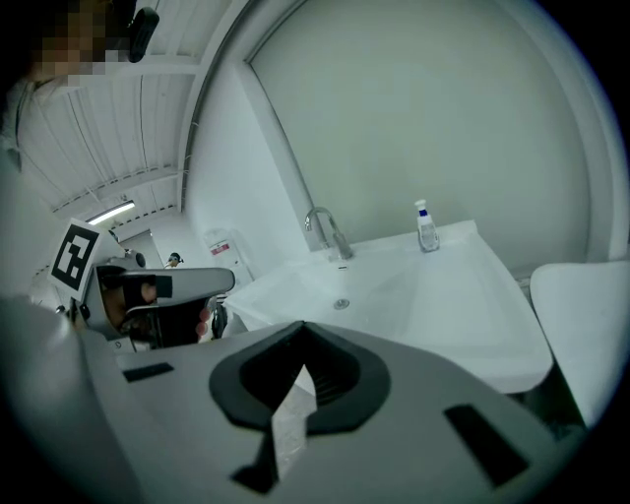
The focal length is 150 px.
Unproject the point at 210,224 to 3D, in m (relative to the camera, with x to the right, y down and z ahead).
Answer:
(-1.402, -0.370, 1.807)

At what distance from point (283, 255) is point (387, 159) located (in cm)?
84.9

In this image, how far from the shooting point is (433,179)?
0.488 meters

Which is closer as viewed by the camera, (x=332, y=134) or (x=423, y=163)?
(x=423, y=163)

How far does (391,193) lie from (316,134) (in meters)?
0.528

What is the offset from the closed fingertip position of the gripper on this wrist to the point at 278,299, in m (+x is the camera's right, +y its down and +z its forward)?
(-0.146, 0.166, 0.544)

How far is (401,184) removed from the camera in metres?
0.580

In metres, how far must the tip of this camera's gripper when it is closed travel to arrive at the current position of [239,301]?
0.633

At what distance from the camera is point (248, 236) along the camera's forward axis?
49.29 inches

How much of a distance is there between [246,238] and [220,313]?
0.791 m

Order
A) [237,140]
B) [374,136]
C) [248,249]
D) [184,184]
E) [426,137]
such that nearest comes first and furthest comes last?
1. [426,137]
2. [374,136]
3. [237,140]
4. [248,249]
5. [184,184]

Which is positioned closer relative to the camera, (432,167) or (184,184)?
(432,167)

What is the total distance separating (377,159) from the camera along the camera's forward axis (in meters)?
0.597

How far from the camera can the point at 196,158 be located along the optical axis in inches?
57.45

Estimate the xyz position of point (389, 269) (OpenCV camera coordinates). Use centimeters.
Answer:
(27.2, 6.2, 48.5)

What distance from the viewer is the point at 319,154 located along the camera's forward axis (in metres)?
0.753

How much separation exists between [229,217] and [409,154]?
58.90 inches

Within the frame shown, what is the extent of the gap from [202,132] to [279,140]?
49.41 inches

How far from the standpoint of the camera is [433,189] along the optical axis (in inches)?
19.81

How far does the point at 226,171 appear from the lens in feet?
3.623

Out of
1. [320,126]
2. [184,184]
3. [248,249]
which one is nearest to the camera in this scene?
[320,126]

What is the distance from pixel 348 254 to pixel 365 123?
24.78 inches

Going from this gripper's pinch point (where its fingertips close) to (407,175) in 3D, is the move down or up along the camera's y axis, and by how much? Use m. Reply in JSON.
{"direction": "up", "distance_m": 0.390}

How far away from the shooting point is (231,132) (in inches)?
34.75

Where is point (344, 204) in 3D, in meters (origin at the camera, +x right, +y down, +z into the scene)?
(0.178, -0.262, 0.790)

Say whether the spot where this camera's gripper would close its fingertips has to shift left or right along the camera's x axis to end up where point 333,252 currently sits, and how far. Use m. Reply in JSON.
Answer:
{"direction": "right", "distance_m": 0.107}

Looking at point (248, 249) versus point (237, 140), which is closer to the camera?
point (237, 140)
